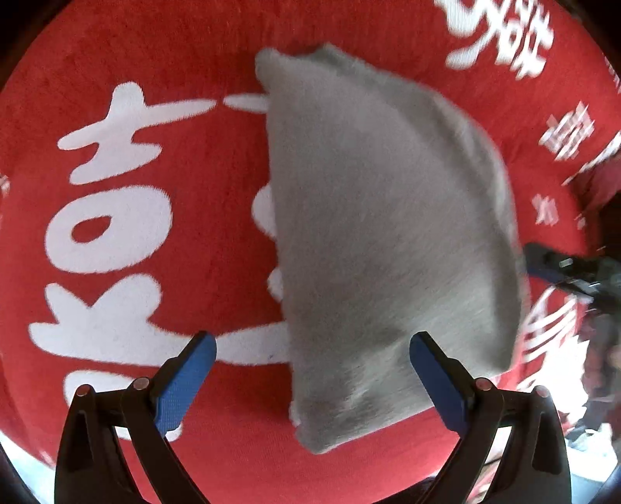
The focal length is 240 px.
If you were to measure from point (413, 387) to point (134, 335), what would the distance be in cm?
18.6

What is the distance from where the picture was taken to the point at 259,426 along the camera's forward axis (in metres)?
0.142

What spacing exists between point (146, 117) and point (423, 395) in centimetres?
30.4

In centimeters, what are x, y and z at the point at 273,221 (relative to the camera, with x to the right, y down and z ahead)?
(-2.6, -2.9, 16.2)

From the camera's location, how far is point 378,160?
0.446ft

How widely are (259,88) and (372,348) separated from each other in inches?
8.73

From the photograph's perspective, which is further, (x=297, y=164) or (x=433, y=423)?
(x=433, y=423)

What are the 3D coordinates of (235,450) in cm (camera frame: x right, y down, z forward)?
(-5.8, 14.4, 13.7)

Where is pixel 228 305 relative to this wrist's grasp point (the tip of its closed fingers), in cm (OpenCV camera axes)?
(-5.3, -0.8, 1.7)

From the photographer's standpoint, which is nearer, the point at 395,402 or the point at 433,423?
the point at 395,402

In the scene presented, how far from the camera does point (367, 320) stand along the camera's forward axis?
4.91 inches

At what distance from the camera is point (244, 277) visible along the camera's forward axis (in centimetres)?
15.3

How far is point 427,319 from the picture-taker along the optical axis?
5.09 inches

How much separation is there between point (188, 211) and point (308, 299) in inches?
4.07

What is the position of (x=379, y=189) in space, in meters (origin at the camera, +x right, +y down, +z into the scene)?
(0.041, -0.045, 0.134)

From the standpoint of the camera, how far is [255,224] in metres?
0.159

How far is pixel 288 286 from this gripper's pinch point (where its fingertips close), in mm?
27

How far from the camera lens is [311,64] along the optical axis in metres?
0.142

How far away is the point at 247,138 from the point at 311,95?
61mm

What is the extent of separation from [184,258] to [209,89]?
0.150m

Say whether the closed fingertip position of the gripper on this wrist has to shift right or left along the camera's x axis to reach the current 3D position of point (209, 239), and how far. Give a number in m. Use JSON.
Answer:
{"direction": "left", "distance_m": 0.068}

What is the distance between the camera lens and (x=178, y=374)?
2.87 inches

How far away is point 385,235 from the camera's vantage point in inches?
5.15

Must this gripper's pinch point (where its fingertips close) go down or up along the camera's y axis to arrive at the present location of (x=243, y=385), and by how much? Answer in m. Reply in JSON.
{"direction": "down", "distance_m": 0.048}

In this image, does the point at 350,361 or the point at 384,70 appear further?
the point at 384,70
